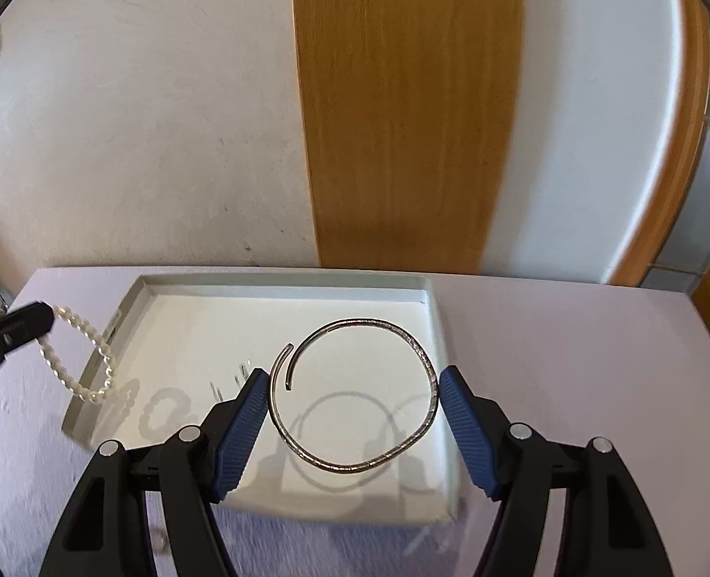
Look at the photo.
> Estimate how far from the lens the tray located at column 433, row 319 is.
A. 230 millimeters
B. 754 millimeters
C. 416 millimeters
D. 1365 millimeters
A
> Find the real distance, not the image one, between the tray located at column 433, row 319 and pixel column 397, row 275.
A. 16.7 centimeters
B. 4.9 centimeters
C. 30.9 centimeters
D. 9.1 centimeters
B
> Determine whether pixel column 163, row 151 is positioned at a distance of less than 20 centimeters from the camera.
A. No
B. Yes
A
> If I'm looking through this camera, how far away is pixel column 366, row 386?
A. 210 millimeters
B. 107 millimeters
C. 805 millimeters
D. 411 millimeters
A
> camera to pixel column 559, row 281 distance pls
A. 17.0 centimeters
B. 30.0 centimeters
B
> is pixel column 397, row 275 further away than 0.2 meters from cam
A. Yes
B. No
A
